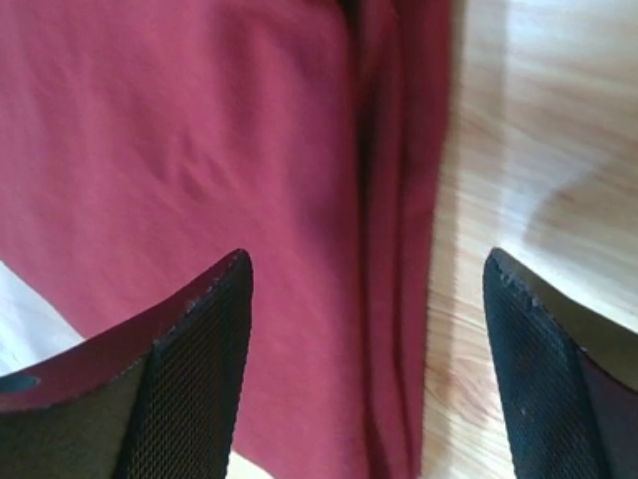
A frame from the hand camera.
left or right for the maroon cloth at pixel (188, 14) Answer: left
